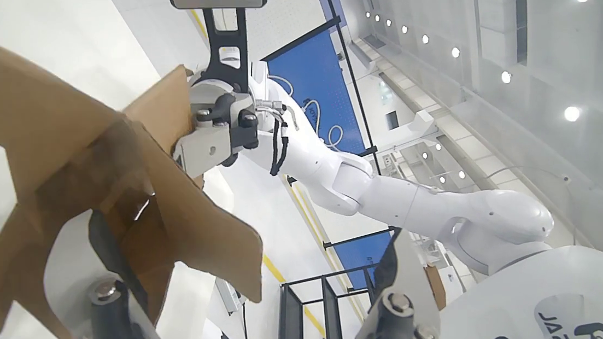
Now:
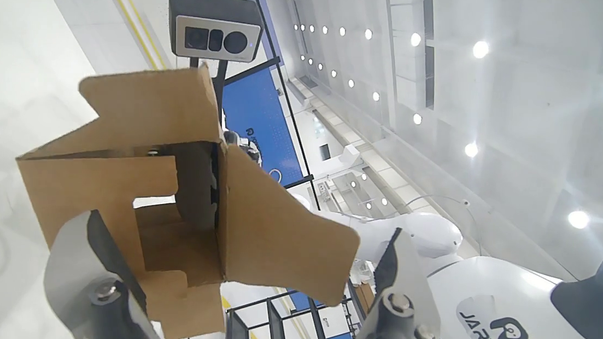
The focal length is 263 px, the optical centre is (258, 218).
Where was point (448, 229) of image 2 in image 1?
[534, 212]
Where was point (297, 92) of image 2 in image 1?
[361, 54]
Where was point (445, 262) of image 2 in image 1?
[529, 250]
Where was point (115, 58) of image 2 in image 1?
[172, 38]
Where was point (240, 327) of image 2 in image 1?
[294, 302]
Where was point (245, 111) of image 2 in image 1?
[302, 81]
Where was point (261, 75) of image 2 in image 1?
[320, 38]
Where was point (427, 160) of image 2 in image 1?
[517, 126]
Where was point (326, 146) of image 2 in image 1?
[393, 114]
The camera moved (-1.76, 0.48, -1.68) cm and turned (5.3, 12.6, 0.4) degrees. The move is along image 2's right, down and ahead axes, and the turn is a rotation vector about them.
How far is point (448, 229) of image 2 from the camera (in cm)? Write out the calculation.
Same point in image 1: (534, 212)
Lens distortion: too large to triangulate
Depth by eye ≈ 46.7 cm
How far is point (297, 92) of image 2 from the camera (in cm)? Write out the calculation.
Same point in image 1: (361, 54)
Lens distortion: small
Without the rotation = (361, 54) rotated by (-5.3, -12.6, -0.4) degrees = (294, 93)
Shift in x = 294 − 297 = -3 px, too small to triangulate
Depth by eye ≈ 635.7 cm
